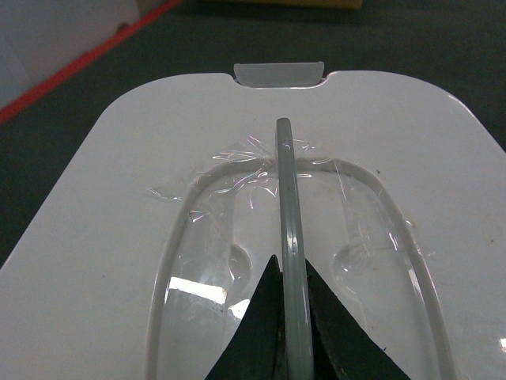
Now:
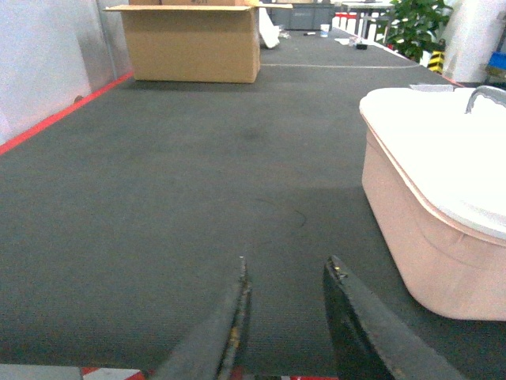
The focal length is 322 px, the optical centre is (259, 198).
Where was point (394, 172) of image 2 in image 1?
out of view
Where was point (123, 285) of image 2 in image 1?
out of view
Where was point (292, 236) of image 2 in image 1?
out of view
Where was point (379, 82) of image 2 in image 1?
out of view
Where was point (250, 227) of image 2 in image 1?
hidden
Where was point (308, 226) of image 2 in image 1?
out of view
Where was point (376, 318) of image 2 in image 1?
on the gripper
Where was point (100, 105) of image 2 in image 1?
[148, 39]
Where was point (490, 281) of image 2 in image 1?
out of view
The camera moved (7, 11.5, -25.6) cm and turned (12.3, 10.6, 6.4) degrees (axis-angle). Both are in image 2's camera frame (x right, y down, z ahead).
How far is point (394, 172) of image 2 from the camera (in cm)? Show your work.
In image 1: out of view, so can't triangulate
Estimated depth ≈ 36.4 cm
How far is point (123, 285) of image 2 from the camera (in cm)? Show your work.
In image 1: out of view, so can't triangulate
Estimated depth ≈ 37.8 cm
